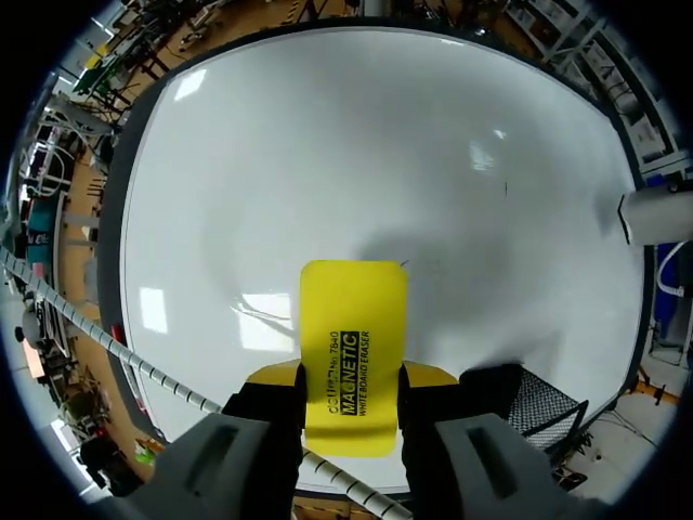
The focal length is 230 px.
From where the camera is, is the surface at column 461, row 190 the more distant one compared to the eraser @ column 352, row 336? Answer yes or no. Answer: yes
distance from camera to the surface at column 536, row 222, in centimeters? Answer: The depth is 16.4 centimeters.
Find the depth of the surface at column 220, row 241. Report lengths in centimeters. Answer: 17.8 centimeters from the camera.
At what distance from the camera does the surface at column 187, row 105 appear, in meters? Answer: Roughly 0.183 meters from the viewpoint.
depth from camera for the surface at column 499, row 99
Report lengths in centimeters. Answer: About 16.6 centimeters from the camera.
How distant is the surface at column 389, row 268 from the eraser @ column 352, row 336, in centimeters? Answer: The distance is about 3.2 centimeters.
